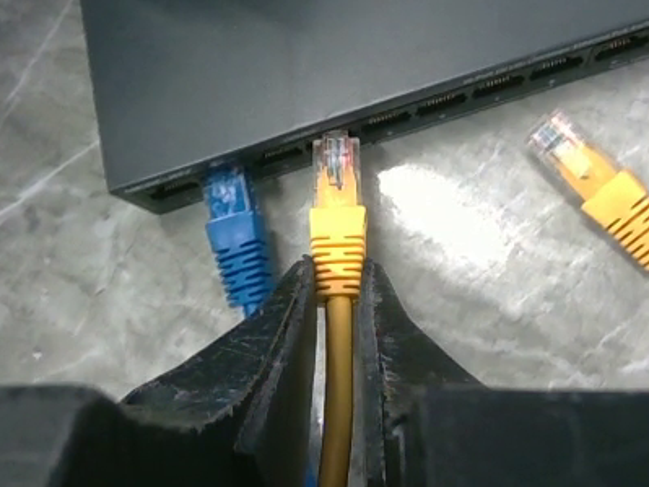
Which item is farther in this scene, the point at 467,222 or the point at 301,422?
the point at 467,222

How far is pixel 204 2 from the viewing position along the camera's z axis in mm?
164

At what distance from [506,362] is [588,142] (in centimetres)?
5.6

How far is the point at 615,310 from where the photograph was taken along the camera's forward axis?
150 mm

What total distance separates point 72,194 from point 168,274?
1.61 inches

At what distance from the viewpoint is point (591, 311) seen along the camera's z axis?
0.151m

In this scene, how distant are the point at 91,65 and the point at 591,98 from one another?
0.429 ft

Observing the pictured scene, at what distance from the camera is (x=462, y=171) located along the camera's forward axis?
0.165 meters

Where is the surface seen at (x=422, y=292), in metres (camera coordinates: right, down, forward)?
(0.025, 0.012, 0.162)

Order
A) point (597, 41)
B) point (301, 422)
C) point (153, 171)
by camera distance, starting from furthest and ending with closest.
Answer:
point (153, 171)
point (597, 41)
point (301, 422)

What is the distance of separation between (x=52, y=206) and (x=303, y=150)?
82 millimetres

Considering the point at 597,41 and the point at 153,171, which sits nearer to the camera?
the point at 597,41

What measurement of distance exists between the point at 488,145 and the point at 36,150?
13.5 cm

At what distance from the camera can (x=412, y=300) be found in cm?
16.3

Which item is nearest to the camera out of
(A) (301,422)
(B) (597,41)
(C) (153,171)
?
(A) (301,422)

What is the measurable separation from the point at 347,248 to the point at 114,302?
0.249ft

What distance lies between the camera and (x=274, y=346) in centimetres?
9.7

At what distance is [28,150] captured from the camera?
199mm

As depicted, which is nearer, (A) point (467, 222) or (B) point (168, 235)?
(A) point (467, 222)

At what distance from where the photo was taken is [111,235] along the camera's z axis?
0.614 ft

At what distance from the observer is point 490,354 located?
0.156 metres

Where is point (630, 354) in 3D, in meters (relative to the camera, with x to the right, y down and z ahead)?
(0.072, 0.026, 0.148)

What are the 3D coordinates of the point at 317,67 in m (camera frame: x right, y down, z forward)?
(-0.001, -0.043, 0.153)
